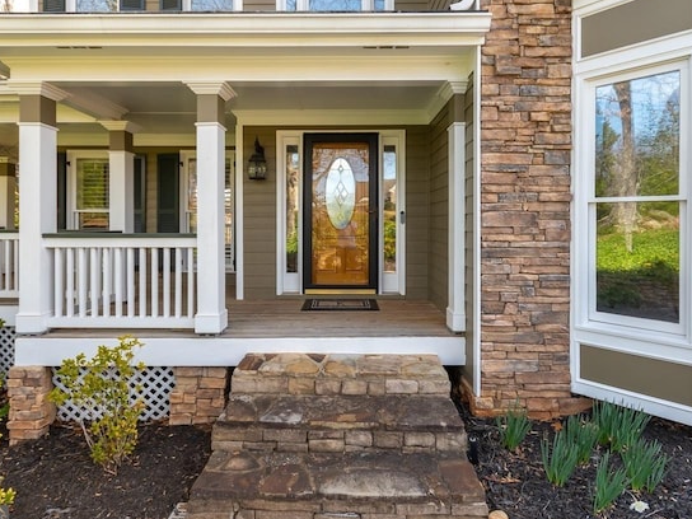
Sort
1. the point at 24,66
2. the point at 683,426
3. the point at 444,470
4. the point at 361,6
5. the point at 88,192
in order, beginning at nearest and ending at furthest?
the point at 444,470 < the point at 683,426 < the point at 24,66 < the point at 361,6 < the point at 88,192

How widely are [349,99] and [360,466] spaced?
11.8ft

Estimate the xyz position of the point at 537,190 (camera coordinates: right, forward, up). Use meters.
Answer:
(1.42, 3.49, 0.51)

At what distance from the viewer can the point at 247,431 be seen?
2.88 m

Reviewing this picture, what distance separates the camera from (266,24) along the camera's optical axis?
11.0 ft

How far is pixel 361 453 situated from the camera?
2.85 meters

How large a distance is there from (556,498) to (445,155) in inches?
124

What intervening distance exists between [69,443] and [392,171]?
4.25m

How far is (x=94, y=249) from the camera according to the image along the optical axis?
12.9 feet

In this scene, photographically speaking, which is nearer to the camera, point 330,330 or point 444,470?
point 444,470

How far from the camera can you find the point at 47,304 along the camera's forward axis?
3870 millimetres

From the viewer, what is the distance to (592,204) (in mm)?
3456

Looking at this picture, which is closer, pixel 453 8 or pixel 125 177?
pixel 453 8

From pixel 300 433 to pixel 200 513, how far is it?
2.35ft

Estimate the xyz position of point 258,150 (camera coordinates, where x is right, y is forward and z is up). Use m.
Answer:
(-1.04, 5.50, 1.29)

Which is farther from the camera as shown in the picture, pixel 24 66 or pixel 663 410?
pixel 24 66

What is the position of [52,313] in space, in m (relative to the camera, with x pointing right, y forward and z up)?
(-2.56, 4.01, -0.47)

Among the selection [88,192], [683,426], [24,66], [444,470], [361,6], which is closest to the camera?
[444,470]

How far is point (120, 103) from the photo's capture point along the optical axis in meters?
4.95

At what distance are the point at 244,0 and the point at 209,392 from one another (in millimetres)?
4202

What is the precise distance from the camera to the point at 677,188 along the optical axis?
10.2ft

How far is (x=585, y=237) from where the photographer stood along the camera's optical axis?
11.4ft

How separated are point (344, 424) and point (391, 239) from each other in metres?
3.11
